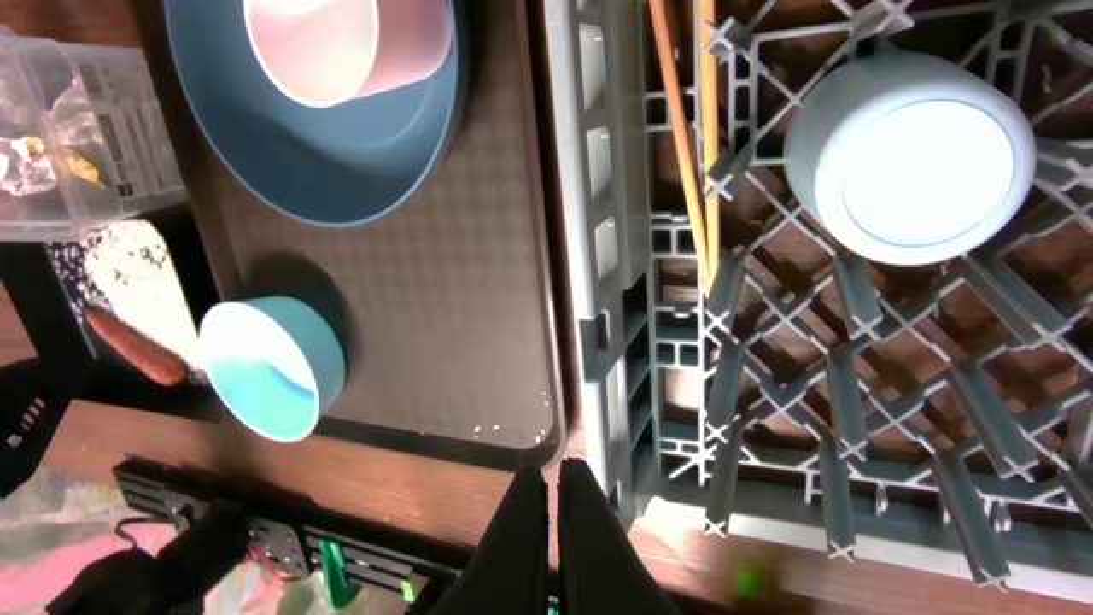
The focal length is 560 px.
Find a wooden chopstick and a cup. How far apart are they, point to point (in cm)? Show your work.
Wooden chopstick: at (673, 93), depth ≈ 26.0 cm
Cup: at (275, 359), depth ≈ 47.6 cm
Gap across the image ≈ 32.6 cm
Depth gap = 47.6 - 26.0 = 21.6 cm
Distance = √(gap across the image² + depth gap²) = √(32.6² + 21.6²) = 39.1 cm
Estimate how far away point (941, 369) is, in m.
0.27
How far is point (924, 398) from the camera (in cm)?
29.0
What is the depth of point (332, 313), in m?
0.43
